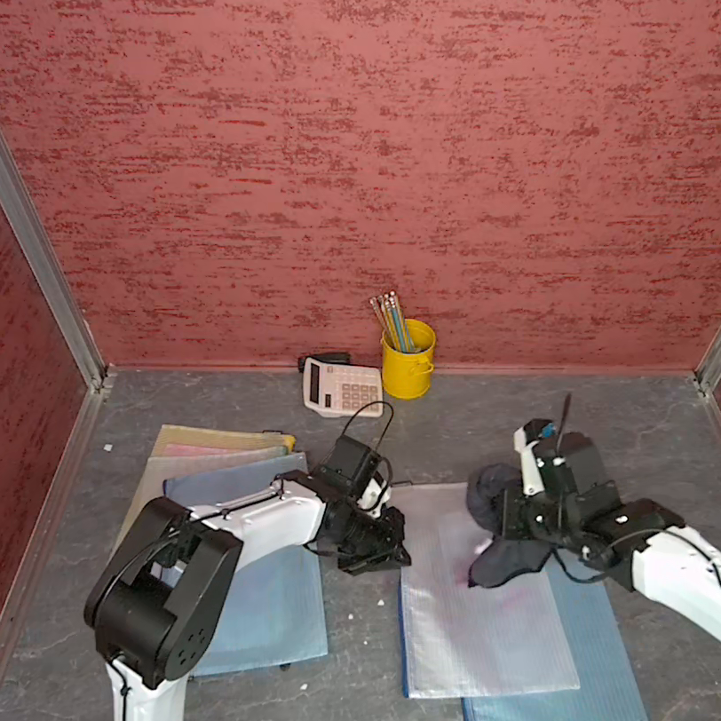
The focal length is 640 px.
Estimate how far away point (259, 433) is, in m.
1.128
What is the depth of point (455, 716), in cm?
83.9
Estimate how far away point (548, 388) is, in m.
1.221
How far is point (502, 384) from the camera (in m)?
1.217
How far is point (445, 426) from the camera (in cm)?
115.6
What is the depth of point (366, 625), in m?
0.918
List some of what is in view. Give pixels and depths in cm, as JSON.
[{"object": "yellow mesh document bag", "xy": [189, 439], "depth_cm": 113.3}, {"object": "coloured pencils bundle", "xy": [400, 336], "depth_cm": 113.3}, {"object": "yellow pen cup", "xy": [407, 374], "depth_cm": 114.7}]
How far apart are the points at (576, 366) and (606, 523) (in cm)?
68.9
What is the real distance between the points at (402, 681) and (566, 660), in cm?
22.8
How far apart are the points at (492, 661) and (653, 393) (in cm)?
62.7
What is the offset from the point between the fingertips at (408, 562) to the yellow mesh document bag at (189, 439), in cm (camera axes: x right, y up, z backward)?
-37.6, 17.9, -19.4
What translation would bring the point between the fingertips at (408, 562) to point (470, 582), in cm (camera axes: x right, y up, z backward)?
8.4, -1.9, 3.9
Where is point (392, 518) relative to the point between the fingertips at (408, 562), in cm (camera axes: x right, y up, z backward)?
-2.7, 7.5, 7.3
